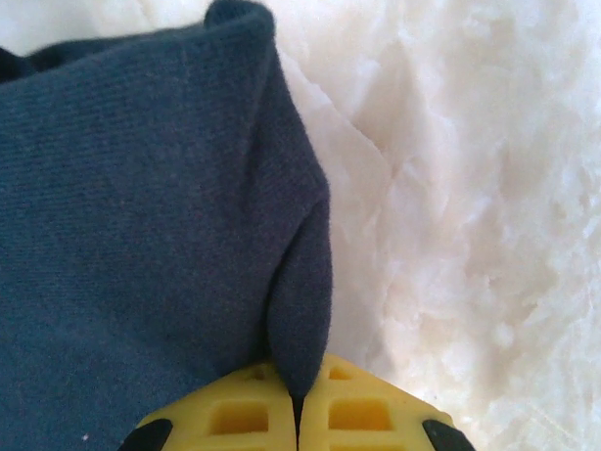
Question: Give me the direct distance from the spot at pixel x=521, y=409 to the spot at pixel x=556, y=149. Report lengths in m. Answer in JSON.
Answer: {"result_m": 0.158}

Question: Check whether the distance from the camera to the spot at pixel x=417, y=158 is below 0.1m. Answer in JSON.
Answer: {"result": false}

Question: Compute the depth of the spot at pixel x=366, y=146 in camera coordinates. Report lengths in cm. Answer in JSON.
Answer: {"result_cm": 16.3}

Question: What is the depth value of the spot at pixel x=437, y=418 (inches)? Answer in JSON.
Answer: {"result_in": 2.5}

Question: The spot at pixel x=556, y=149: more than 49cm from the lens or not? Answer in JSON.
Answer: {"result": false}

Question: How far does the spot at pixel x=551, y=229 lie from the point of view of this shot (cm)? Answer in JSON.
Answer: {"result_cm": 20.8}

